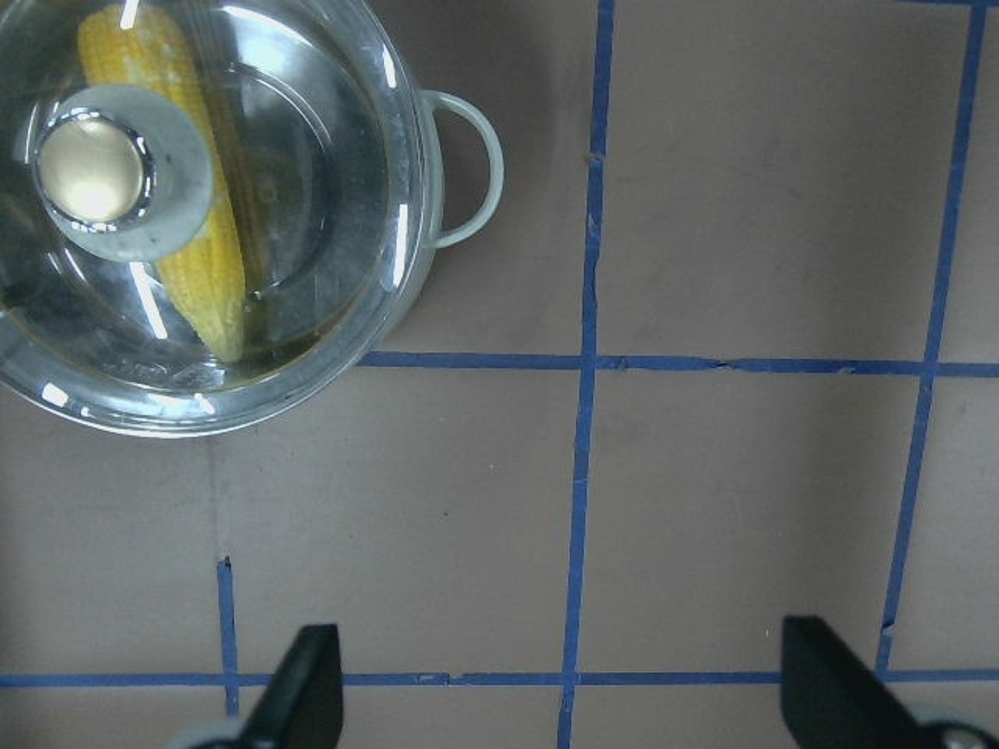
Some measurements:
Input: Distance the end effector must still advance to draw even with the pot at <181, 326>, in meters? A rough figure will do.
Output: 0.24 m
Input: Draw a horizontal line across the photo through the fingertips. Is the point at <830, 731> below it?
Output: yes
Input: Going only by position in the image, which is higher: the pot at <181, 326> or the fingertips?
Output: the pot at <181, 326>
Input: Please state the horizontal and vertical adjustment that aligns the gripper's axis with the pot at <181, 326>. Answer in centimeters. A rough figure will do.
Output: 19 cm left / 6 cm up
